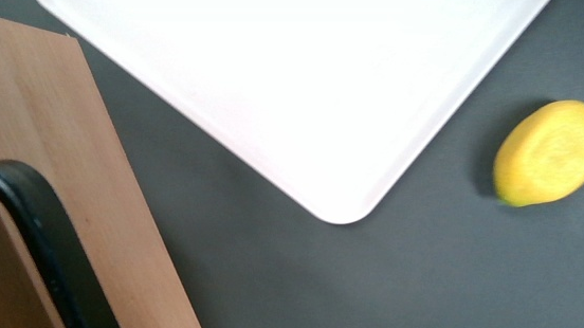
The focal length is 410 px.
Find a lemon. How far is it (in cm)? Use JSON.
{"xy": [549, 153], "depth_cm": 28.6}
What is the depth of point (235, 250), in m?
0.400
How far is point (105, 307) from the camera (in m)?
0.116
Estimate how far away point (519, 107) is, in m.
0.319
